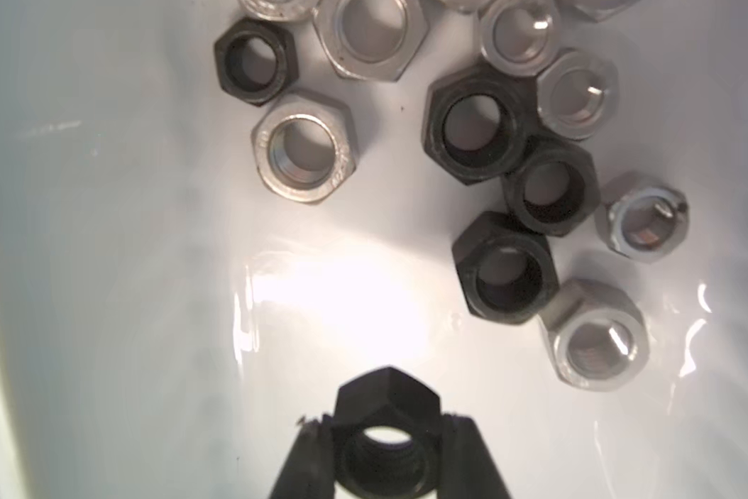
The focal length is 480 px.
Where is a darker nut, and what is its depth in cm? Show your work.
Position in the image: (507, 301)
Edges: (460, 280), (550, 253)
Size in pixels = sqrt((550 - 460)^2 + (280 - 253)^2) = 94 px
Real size: about 2.3 cm
Depth = focal length * real size / size in pixels = 480 * 2.3 / 94 = 11.7 cm
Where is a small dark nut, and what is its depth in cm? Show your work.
Position in the image: (554, 215)
Edges: (525, 226), (582, 148)
Size in pixels = sqrt((582 - 525)^2 + (226 - 148)^2) = 97 px
Real size: about 2.2 cm
Depth = focal length * real size / size in pixels = 480 * 2.2 / 97 = 10.9 cm
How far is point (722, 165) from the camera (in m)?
0.122
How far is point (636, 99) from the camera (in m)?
0.119
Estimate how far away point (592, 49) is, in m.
0.116
